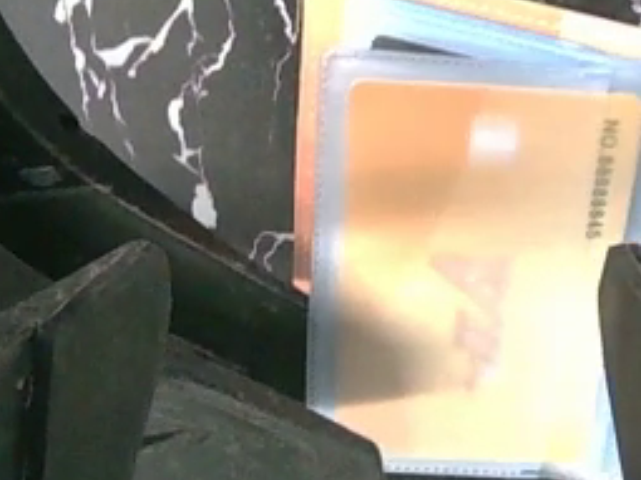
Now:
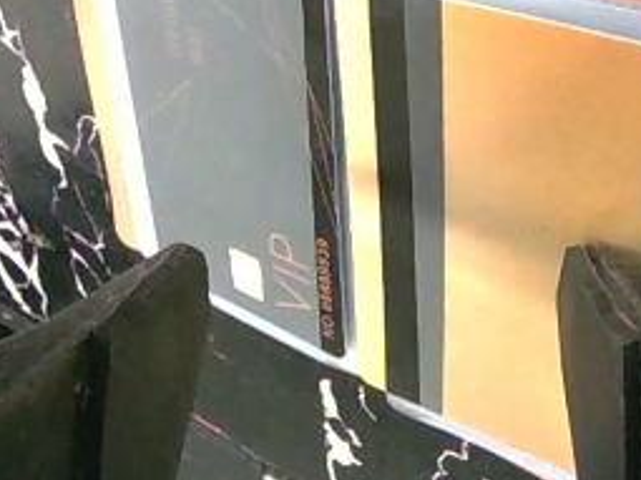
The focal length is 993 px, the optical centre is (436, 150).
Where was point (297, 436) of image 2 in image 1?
out of view
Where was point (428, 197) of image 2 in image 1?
out of view
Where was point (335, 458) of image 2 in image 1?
out of view
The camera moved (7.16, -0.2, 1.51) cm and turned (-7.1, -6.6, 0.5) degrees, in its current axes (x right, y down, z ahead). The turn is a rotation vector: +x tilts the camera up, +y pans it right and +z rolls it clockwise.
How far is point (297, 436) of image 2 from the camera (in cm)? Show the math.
Same point in image 1: out of view, so can't triangulate
Depth by eye ≈ 24.5 cm
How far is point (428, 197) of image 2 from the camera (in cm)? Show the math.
Same point in image 1: out of view, so can't triangulate
Depth by eye ≈ 16.3 cm
